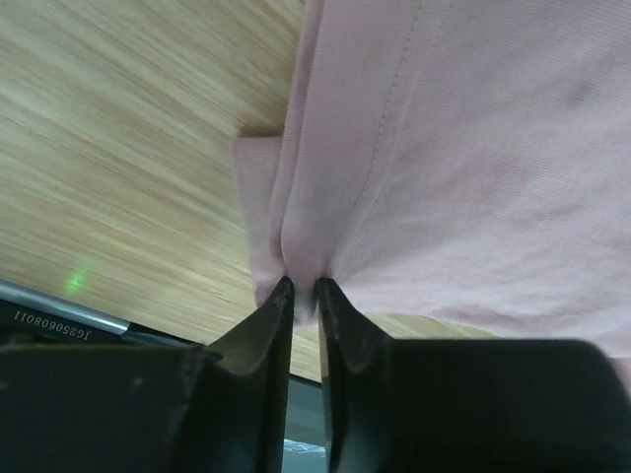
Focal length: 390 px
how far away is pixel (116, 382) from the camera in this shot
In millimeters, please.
32 mm
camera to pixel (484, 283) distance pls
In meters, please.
0.155 m
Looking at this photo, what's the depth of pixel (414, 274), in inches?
6.0 in
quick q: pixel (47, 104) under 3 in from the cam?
No
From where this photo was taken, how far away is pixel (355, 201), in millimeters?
125 mm
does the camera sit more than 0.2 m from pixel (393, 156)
No
